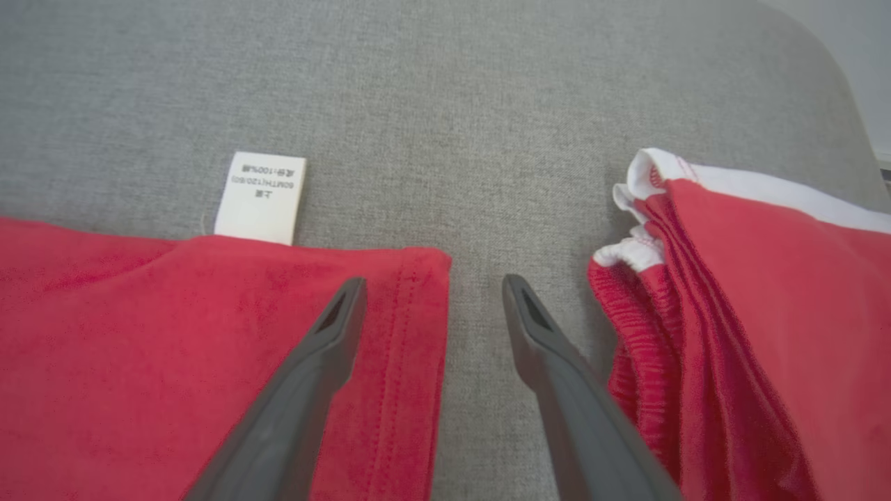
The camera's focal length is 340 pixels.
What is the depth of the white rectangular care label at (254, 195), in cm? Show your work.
Physical span ≈ 2.7 cm
Edge pixels: (224, 191), (298, 202)
Span in pixels = √((298 - 224)² + (202 - 191)²) = 75 px
Distance from the camera = focal length × physical span / span in pixels = 340 × 2.7 / 75 = 12.2 cm
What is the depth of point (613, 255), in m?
0.115
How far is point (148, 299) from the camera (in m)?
0.114
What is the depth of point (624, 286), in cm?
12.0
